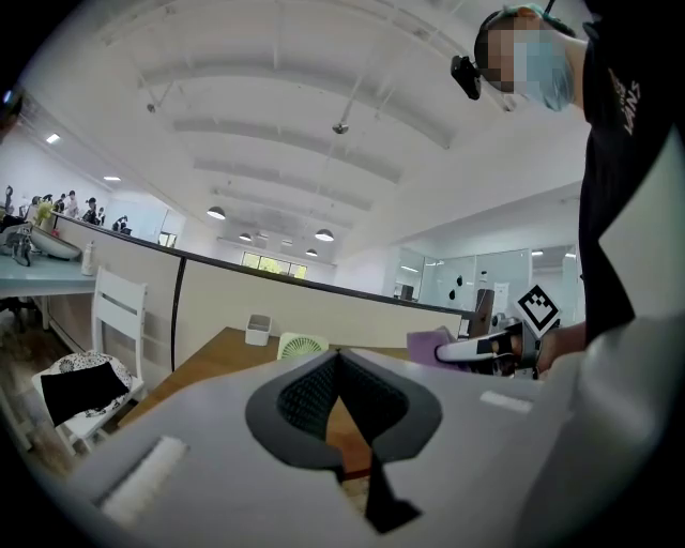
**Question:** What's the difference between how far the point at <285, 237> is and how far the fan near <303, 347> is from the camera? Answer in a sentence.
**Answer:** That's about 5.48 m.

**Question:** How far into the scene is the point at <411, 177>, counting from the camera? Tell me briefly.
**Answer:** 3.09 m from the camera.

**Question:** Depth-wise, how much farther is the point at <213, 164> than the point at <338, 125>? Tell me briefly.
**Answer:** Estimated 1.59 m.

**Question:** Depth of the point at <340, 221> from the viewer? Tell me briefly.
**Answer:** 5.51 m or so.

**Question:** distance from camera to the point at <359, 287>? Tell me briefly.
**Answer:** 4.89 m from the camera.

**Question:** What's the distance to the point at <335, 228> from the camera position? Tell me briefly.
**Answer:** Looks like 5.76 m.

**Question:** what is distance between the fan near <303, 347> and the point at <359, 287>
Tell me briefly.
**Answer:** Roughly 4.56 m in a straight line.

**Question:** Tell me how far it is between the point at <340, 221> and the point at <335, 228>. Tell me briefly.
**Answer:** ~0.38 m

